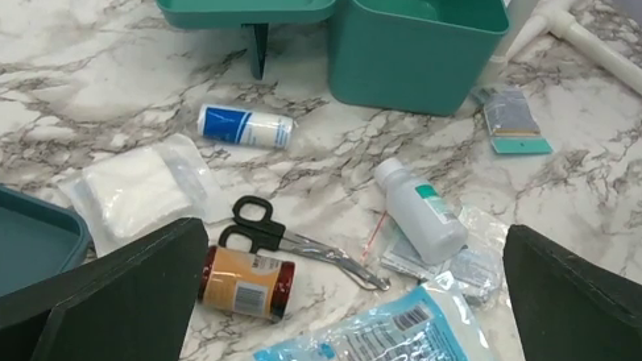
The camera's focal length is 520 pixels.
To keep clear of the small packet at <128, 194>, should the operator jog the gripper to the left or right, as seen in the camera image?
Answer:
Right
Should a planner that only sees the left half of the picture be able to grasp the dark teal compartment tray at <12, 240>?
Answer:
Yes
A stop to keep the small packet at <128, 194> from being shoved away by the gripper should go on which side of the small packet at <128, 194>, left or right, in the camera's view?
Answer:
Left
